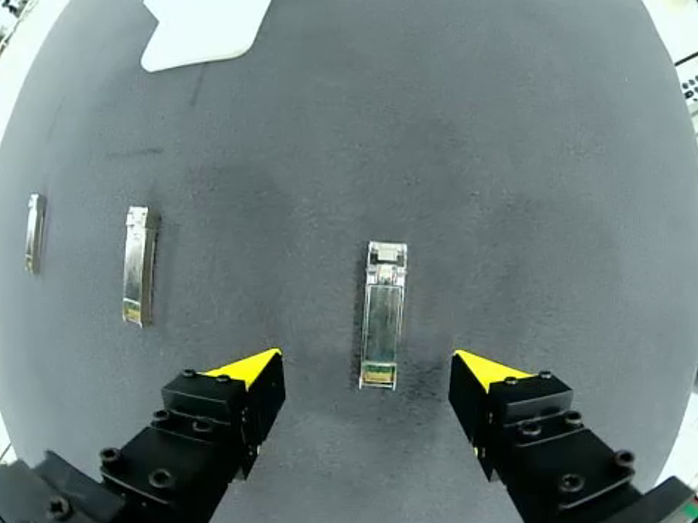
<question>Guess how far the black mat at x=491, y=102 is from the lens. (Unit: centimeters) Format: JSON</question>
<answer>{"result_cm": 11.8}</answer>
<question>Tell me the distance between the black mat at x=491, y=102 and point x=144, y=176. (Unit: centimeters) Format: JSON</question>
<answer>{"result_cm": 17.7}</answer>
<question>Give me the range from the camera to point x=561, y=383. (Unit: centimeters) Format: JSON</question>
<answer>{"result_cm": 7.1}</answer>
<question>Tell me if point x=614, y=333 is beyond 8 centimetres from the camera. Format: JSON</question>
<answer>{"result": true}</answer>
